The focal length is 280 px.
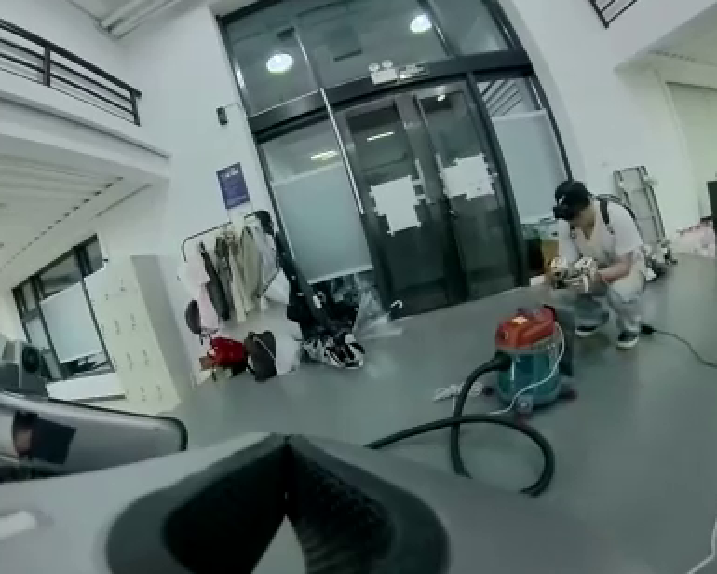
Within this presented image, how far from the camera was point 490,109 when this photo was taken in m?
3.136

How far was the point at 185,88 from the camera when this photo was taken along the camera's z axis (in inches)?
101.00

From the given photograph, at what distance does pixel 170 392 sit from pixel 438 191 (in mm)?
3808

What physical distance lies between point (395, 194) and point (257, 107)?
2006mm

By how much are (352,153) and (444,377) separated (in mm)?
2499

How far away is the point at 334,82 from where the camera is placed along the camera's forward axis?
9.839ft

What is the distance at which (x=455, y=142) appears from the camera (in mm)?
3074

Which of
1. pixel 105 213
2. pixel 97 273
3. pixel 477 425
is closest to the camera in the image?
pixel 477 425

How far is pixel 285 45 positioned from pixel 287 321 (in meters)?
3.471

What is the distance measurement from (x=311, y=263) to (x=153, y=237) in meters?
1.988

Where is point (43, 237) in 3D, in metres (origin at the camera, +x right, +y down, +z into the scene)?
(-4.843, -0.870, 2.664)

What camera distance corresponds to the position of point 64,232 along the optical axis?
268.5cm

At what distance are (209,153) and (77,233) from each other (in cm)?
250.3

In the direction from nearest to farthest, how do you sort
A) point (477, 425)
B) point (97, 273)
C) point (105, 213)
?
1. point (477, 425)
2. point (97, 273)
3. point (105, 213)

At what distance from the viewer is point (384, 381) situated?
6.385 ft

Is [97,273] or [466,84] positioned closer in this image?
[97,273]

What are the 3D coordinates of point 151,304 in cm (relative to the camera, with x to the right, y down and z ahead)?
(-226.2, 18.8, 255.6)

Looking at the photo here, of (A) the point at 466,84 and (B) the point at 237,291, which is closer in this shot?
(B) the point at 237,291

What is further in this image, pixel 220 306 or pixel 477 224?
pixel 477 224

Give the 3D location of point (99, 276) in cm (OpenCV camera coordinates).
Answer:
(-296.2, -14.9, 238.7)

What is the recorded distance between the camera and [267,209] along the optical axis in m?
2.888

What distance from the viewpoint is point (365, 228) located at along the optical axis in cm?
314.5

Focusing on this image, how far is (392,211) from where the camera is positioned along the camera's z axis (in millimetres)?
3159
